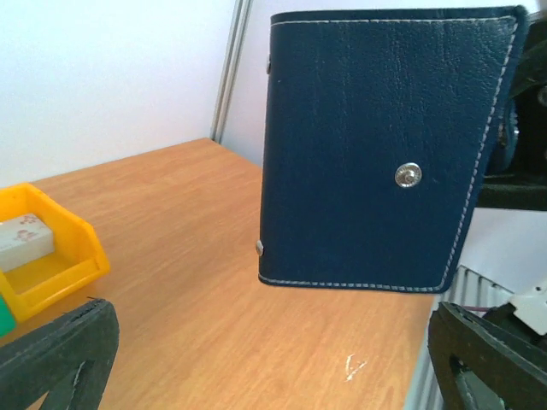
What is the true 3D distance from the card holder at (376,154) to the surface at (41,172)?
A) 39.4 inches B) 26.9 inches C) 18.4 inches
B)

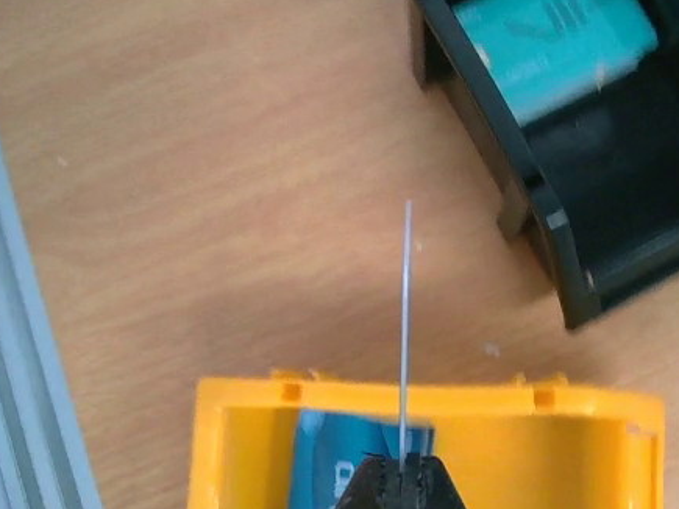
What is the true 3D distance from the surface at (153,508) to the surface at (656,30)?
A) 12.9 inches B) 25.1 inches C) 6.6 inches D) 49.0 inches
A)

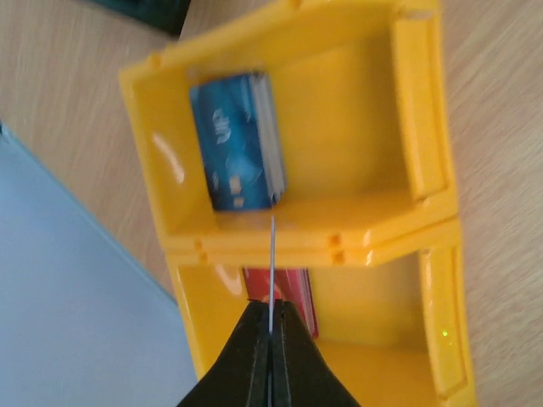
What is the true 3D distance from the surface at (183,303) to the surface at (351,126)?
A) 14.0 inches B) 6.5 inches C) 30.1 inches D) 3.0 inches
B)

